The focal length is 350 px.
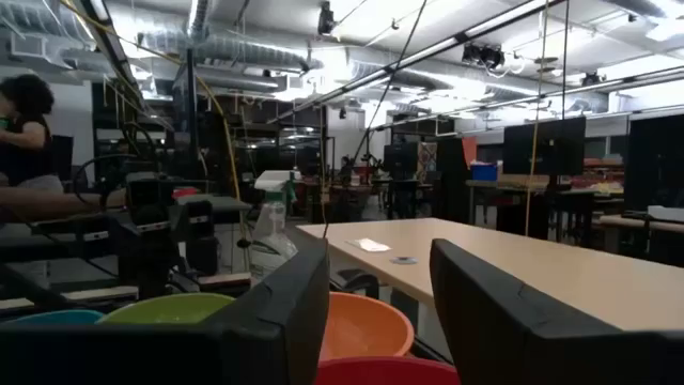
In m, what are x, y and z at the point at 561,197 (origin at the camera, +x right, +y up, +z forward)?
(1.611, -0.024, 2.550)

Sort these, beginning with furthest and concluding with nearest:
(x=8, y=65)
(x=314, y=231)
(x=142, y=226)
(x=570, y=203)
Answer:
(x=8, y=65), (x=570, y=203), (x=314, y=231), (x=142, y=226)

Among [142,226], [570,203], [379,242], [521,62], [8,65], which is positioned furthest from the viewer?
[521,62]

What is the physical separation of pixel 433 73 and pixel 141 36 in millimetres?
3750

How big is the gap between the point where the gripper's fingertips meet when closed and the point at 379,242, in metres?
1.07

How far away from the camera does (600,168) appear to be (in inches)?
169.83

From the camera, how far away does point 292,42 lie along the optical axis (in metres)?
4.35

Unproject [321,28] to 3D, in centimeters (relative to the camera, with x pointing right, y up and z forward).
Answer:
(-26.1, 191.1, 398.9)

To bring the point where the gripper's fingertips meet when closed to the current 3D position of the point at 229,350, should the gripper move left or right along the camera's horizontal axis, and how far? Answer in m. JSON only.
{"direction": "left", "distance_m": 0.023}

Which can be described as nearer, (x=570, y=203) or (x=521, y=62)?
(x=570, y=203)

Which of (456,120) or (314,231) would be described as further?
(456,120)

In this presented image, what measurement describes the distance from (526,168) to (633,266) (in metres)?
1.99

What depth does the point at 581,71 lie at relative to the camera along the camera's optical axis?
5119 mm

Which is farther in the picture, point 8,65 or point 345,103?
point 345,103

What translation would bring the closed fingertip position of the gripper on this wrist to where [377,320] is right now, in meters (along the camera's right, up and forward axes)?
(0.034, -0.146, 0.344)

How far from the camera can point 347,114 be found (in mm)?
5527

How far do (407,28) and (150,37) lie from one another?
2.94 metres

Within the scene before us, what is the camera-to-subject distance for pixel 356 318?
0.47 metres

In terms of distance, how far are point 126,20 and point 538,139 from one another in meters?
4.13

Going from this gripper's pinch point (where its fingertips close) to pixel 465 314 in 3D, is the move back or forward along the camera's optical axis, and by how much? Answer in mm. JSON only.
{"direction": "back", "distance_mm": 28}

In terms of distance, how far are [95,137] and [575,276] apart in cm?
526.9

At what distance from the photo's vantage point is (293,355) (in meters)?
0.07

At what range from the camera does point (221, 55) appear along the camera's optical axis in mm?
4181

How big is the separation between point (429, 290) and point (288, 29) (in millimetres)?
4259

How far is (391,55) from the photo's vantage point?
4.79m

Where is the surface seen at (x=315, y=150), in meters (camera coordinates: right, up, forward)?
(-0.436, 0.682, 5.421)

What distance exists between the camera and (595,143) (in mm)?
5252
